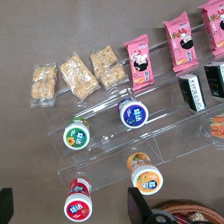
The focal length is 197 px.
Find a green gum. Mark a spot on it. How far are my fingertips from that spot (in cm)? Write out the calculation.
Where the fingertips would meet: at (72, 189), depth ≈ 15.5 cm
Green gum: at (76, 134), depth ≈ 40.4 cm
Forward = object depth − fingertip depth = 40.4 − 15.5 = 24.9 cm
Right of the fingertips ≈ -0.7 cm
Down from the fingertips ≈ -2.7 cm
Total distance = √(forward² + right² + down²) = √(24.9² + (-0.7)² + (-2.7)²) = 25.1 cm
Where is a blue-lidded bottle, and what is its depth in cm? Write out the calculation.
Location: (133, 113)
Edge pixels: (119, 114), (148, 114)
Span in the image = 148 − 119 = 29 px
Physical span ≈ 5.6 cm
Depth = focal length × physical span / span in the image = 197 × 5.6 / 29 = 38.0 cm
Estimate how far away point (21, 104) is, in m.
0.569
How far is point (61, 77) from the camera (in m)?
0.543
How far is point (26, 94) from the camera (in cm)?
56.1
